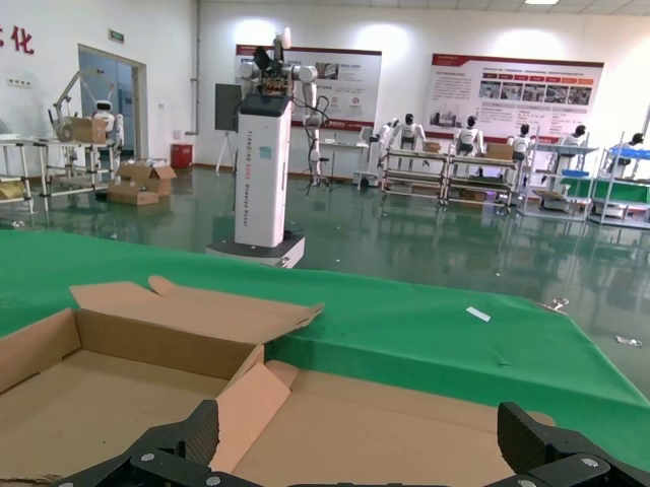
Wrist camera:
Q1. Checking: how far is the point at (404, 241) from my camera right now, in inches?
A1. 158.7

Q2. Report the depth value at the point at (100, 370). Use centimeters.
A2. 45.4

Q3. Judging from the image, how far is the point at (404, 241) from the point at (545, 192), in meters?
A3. 2.976

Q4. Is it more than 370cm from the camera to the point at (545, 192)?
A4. Yes

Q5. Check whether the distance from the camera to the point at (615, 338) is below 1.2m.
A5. No

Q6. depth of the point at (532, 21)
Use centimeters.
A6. 579.5

